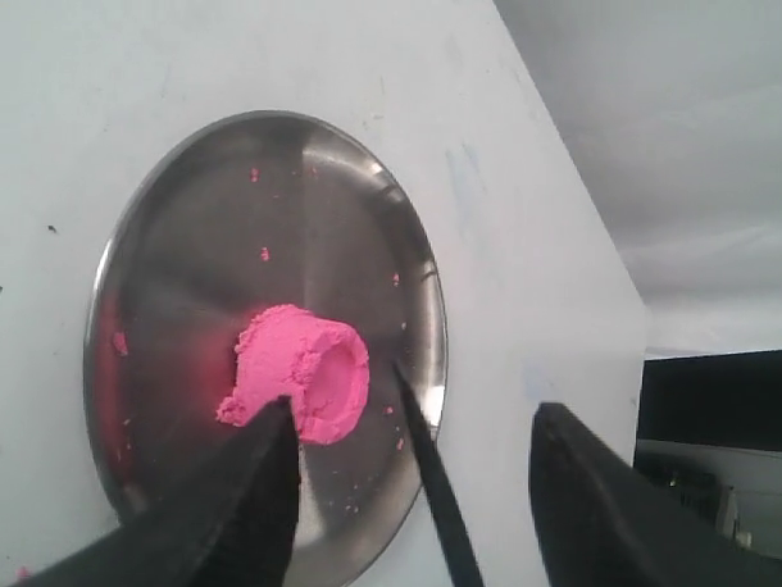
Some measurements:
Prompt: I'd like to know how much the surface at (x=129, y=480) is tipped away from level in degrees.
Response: 26

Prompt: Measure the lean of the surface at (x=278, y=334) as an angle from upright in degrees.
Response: 15

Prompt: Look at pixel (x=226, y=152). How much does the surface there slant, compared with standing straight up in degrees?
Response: 69

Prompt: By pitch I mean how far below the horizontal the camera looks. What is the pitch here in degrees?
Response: 36

